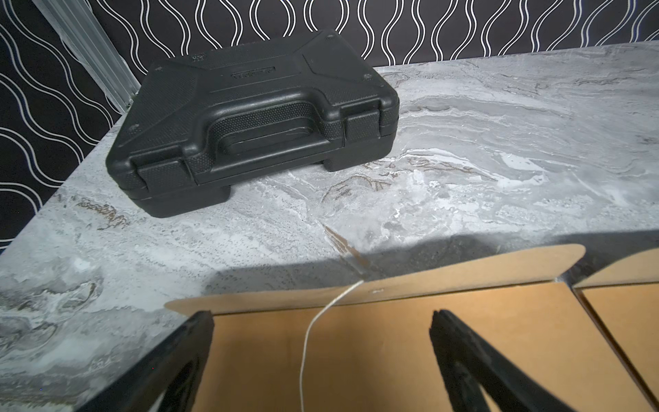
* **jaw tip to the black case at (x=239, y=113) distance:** 16.6 cm
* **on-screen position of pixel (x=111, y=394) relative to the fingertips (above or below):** below
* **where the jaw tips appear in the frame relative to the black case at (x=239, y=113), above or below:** below
